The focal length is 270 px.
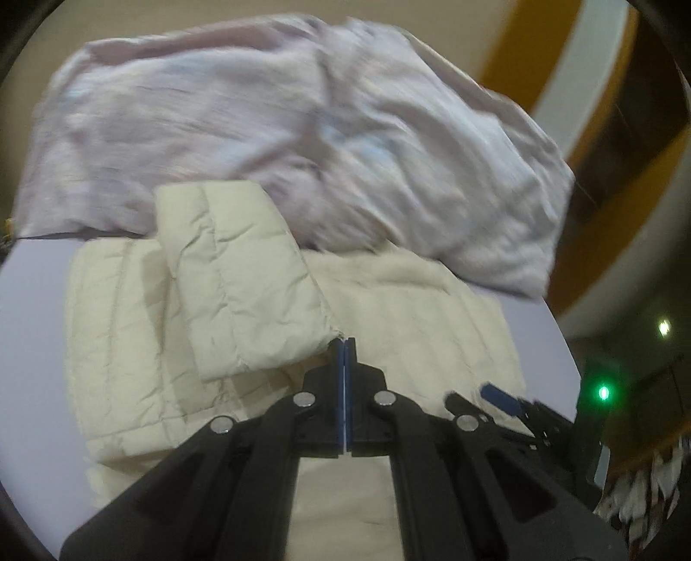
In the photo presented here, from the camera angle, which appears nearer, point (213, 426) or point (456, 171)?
point (213, 426)

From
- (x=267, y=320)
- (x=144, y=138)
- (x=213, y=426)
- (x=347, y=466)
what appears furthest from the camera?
(x=144, y=138)

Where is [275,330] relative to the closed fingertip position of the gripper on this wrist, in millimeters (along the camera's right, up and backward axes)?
(-36, 9, -4)

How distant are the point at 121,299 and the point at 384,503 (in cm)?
31.4

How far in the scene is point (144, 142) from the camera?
22.1 cm

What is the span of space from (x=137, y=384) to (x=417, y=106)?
44.9 cm

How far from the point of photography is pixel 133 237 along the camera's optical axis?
28.4 cm

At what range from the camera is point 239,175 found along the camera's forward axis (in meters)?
0.283

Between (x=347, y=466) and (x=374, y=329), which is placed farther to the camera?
(x=374, y=329)

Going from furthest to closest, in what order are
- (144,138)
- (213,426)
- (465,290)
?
(465,290) → (144,138) → (213,426)

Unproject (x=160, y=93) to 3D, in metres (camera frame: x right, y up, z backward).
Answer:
(-0.227, 0.231, -0.204)

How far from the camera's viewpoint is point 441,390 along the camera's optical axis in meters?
0.260

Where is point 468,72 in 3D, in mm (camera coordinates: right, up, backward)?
(229, 385, -336)

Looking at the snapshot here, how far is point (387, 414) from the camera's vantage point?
0.073 m

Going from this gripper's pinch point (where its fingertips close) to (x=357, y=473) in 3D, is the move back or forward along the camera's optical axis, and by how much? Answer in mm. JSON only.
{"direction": "forward", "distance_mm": 50}

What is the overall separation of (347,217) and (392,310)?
13.4cm

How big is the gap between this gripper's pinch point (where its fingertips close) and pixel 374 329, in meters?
0.174

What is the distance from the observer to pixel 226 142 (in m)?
0.265

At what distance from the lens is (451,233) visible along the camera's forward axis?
39.3 cm

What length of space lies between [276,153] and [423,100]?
215 mm

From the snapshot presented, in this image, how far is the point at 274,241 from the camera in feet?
0.519

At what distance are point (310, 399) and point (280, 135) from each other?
0.314 metres

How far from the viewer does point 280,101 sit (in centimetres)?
27.1

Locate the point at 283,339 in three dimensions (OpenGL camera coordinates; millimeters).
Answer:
(-31, -30, -133)

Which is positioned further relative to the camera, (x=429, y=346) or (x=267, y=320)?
(x=429, y=346)

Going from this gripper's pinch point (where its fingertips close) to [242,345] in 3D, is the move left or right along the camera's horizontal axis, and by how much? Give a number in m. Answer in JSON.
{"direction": "left", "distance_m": 0.052}

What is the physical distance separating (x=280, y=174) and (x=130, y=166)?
0.204 metres
